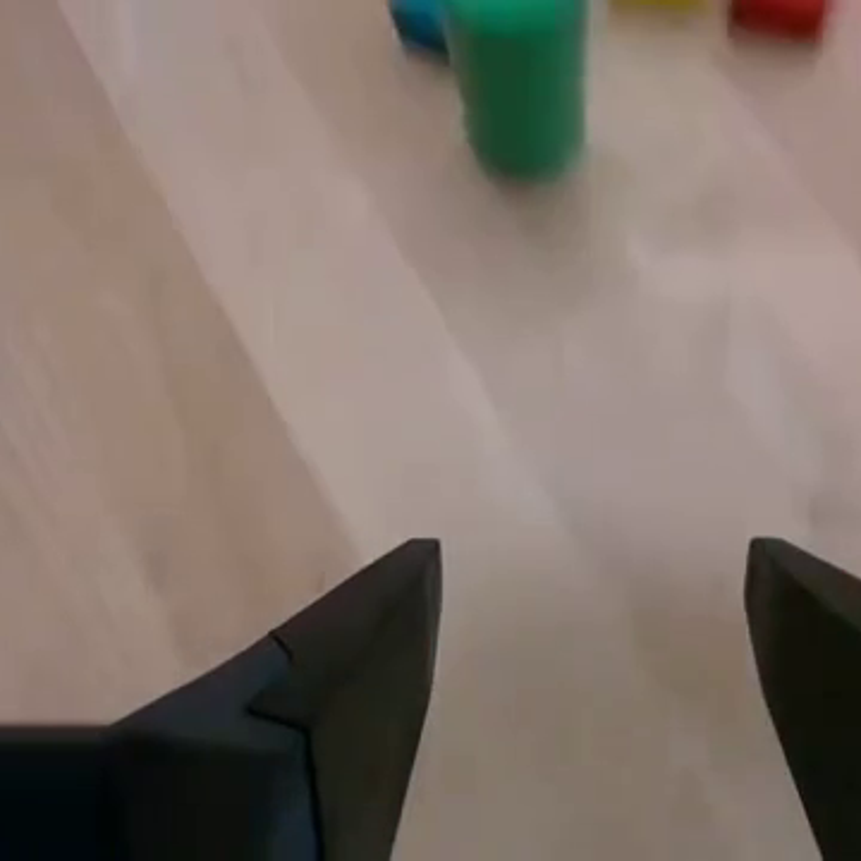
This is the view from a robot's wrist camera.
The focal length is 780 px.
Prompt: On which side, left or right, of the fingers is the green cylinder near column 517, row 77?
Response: Left.

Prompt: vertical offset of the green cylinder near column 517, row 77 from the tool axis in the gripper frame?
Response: Up: 6.8cm.

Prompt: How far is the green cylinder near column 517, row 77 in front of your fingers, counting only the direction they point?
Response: 7.4cm.

